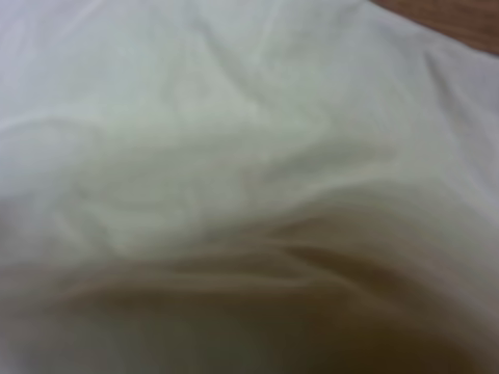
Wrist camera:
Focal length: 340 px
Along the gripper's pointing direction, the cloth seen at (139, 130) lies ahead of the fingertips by 0.070m.
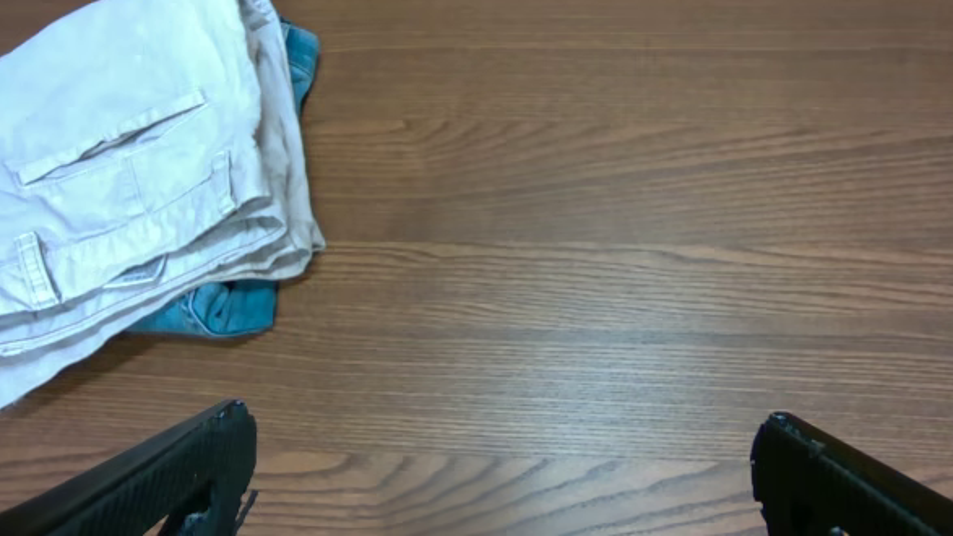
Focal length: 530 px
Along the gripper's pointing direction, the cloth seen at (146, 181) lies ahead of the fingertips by 0.279m.
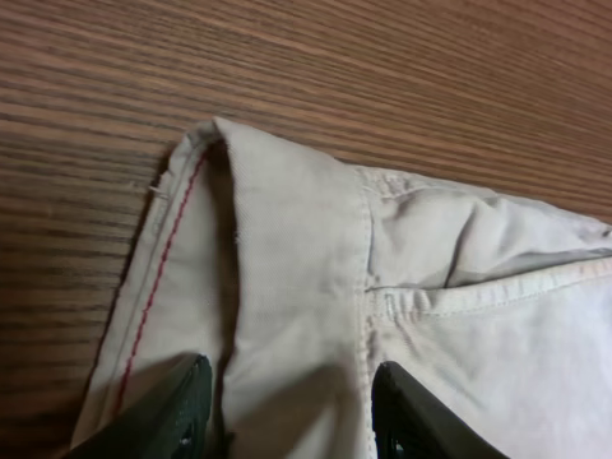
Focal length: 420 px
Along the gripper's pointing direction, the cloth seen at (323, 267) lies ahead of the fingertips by 0.030m.
